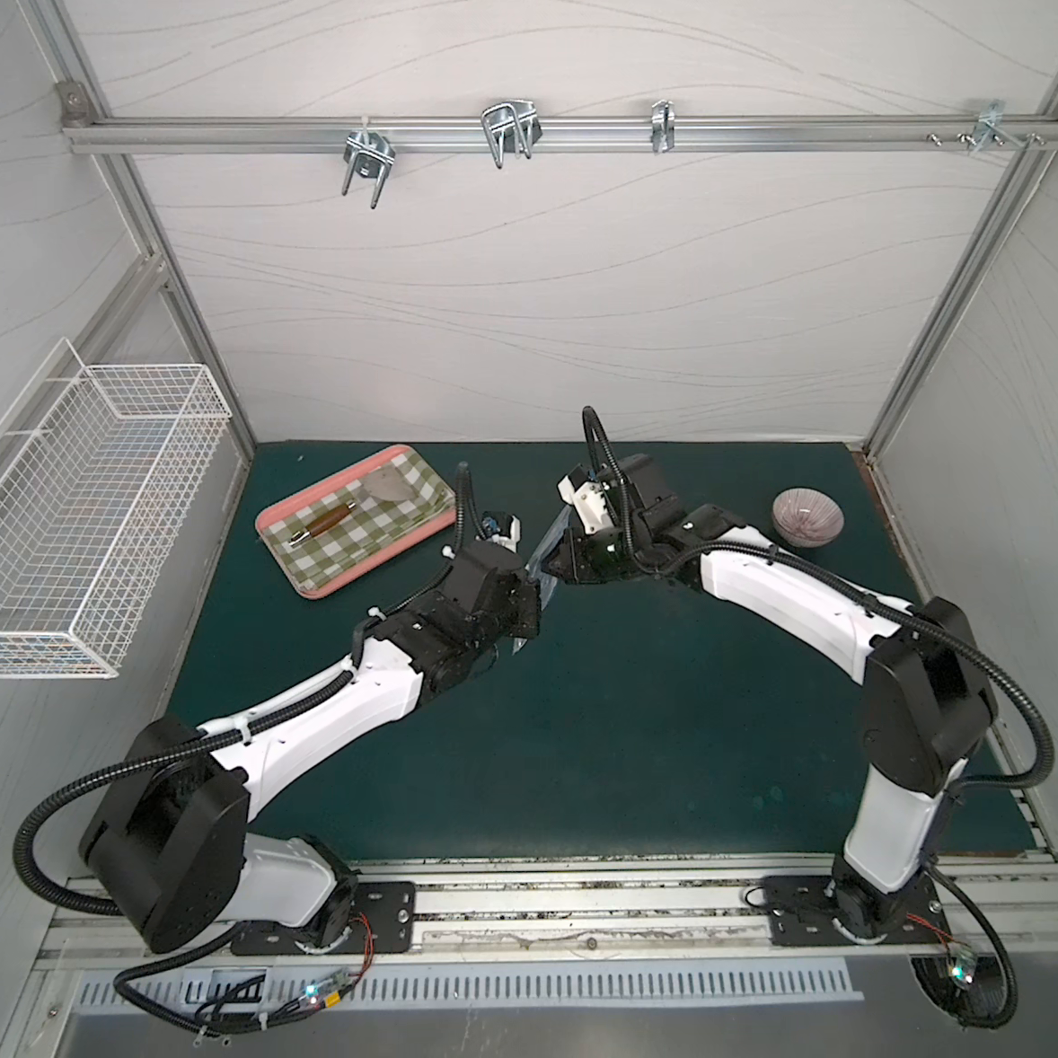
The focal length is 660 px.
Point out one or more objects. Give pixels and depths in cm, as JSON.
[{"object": "pink tray", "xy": [323, 536], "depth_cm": 109.3}, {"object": "green checkered cloth", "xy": [372, 511], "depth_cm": 113.2}, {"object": "white wire basket", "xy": [102, 467], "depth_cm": 77.0}, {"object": "wooden handled spatula", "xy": [385, 481], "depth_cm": 115.7}, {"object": "striped ceramic bowl", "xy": [806, 517], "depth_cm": 111.6}]
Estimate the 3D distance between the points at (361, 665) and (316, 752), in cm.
7.8
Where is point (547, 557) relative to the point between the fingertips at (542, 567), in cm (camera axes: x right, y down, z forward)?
0.6, -1.5, -2.2
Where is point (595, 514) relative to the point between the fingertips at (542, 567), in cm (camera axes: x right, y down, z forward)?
6.5, -7.0, -4.9
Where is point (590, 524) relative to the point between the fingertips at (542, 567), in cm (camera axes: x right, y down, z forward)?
5.7, -5.8, -7.4
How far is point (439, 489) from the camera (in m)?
1.14
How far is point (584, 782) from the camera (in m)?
0.86
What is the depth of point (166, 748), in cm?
43.8
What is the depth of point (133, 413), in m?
0.82
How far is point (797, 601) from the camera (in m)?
0.55
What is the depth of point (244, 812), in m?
0.42
